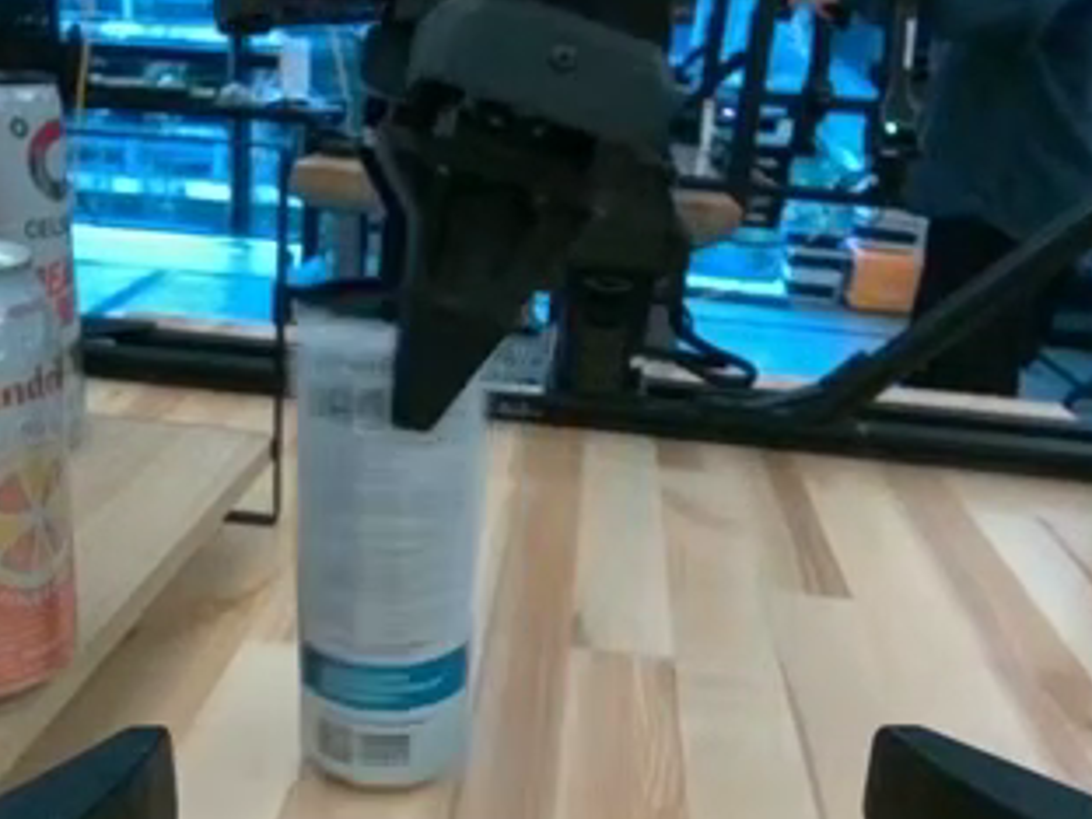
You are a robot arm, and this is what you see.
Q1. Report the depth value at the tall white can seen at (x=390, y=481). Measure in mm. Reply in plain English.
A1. The tall white can seen at (x=390, y=481) lies at roughly 320 millimetres from the camera.

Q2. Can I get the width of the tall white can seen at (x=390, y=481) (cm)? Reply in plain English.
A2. To fit around the tall white can seen at (x=390, y=481), the fingers should spread 5.4 centimetres.

